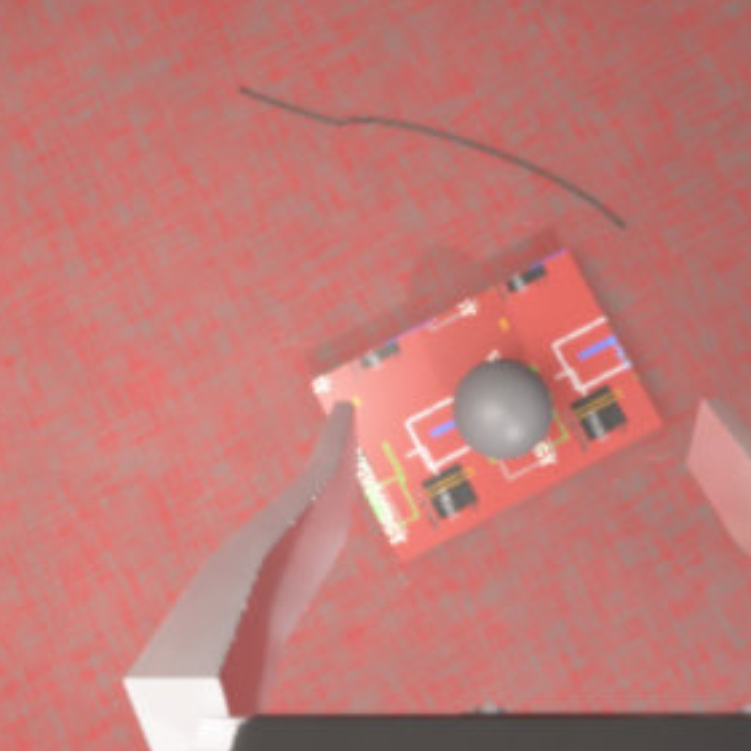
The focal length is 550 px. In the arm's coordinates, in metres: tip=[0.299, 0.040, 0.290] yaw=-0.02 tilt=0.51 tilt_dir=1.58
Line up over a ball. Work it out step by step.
Ball: at (503, 410)
Going straight down, the gripper lands at: (480, 394)
Error right in the picture ≈ 0.013 m
Error up in the picture ≈ -0.009 m
Picture right, in the arm's axes = (cos(yaw), sin(yaw)) = (cos(-0.02), sin(-0.02)) = (1.000, -0.020)
Picture up, in the arm's axes = (-sin(yaw), cos(yaw)) = (0.020, 1.000)
Move = error right · picture right + error up · picture up = 0.013 · (1.000, -0.020) + (-0.009) · (0.020, 1.000) = (0.013, -0.009) m
Goal = tip + move = (0.299, 0.040) + (0.013, -0.009) = (0.312, 0.031) m
Distance to move = √(0.013² + (-0.009)²) = 0.016 m
Lined up already (within 0.02 m)? 0.016 < 0.02, so yes
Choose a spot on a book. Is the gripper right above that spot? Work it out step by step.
Book: at (423, 375)
Going straight down, the gripper lands at: (480, 394)
Error right in the picture ≈ -0.038 m
Error up in the picture ≈ 0.011 m
Picture right, in the arm's axes = (cos(yaw), sin(yaw)) = (cos(-0.02), sin(-0.02)) = (1.000, -0.020)
Picture up, in the arm's axes = (-sin(yaw), cos(yaw)) = (0.020, 1.000)
Move = error right · picture right + error up · picture up = -0.038 · (1.000, -0.020) + 0.011 · (0.020, 1.000) = (-0.038, 0.012) m
Goal = tip + move = (0.299, 0.040) + (-0.038, 0.012) = (0.261, 0.052) m
Distance to move = √((-0.038)² + 0.012²) = 0.040 m
Lined up (within 0.02 m)? 0.040 ≥ 0.02, so no
